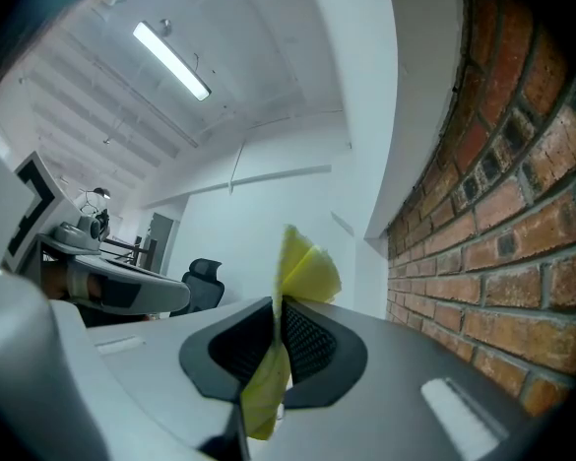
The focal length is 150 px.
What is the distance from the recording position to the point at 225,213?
165.2cm

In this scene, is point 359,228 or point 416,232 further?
point 359,228

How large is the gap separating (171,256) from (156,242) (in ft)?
3.694

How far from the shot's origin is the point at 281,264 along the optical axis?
10.3 centimetres

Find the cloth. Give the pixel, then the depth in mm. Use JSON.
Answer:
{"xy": [305, 269], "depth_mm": 110}

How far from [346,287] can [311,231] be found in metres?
0.496

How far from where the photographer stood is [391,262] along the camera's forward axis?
0.741 m

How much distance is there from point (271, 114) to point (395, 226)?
2311 millimetres

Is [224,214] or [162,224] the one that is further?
[162,224]

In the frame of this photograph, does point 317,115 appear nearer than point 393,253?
No

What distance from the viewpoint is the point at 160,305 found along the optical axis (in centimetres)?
8.7

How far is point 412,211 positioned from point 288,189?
1.124m

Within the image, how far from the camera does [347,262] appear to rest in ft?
3.346

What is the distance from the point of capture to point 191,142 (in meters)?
2.277

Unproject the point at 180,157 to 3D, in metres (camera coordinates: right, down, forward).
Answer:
(-2.532, -1.729, 2.786)

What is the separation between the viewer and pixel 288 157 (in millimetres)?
1522

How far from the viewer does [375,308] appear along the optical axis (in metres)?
0.754

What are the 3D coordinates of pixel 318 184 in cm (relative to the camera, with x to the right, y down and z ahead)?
(28.8, -42.6, 133.7)
